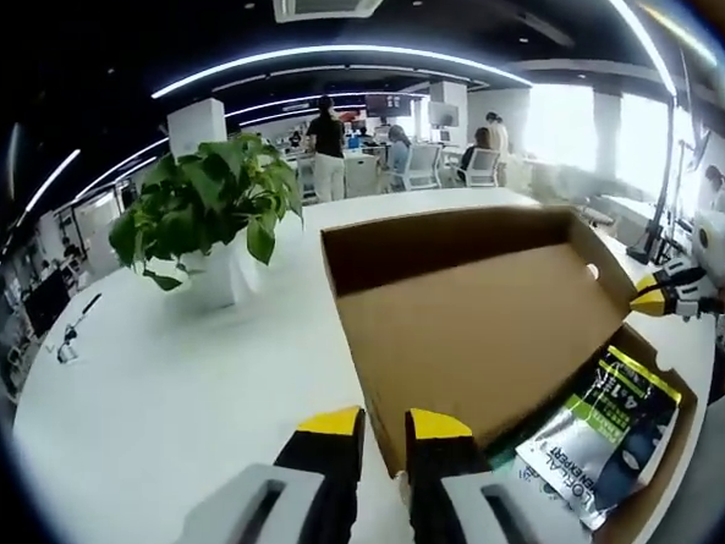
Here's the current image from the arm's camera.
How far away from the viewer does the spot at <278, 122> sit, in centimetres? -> I'd estimate 530.1 centimetres.
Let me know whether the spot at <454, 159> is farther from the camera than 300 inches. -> no
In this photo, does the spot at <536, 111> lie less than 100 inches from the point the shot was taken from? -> no
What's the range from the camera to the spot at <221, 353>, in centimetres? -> 33.0 centimetres or so.
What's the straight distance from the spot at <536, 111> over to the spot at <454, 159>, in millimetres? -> 2488 millimetres
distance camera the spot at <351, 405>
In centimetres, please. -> 25.0 centimetres.
